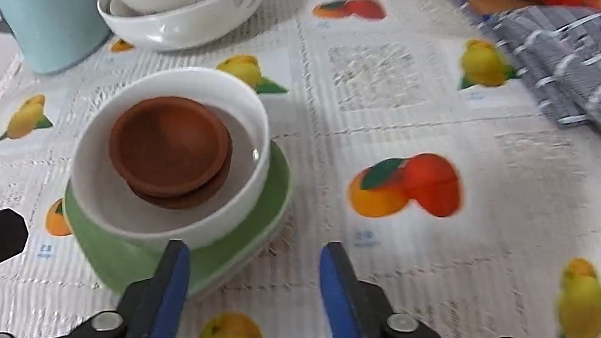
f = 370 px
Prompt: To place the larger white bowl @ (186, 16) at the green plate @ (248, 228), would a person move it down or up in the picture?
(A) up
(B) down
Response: B

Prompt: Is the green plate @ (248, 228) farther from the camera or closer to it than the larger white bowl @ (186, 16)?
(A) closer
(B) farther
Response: A

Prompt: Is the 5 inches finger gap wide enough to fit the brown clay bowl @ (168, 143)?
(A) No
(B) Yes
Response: B

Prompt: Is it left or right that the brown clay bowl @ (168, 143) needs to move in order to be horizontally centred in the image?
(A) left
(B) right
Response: B

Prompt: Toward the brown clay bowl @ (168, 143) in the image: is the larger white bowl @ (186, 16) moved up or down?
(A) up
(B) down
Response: B

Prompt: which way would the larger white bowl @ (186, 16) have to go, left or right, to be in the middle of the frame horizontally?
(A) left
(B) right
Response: B

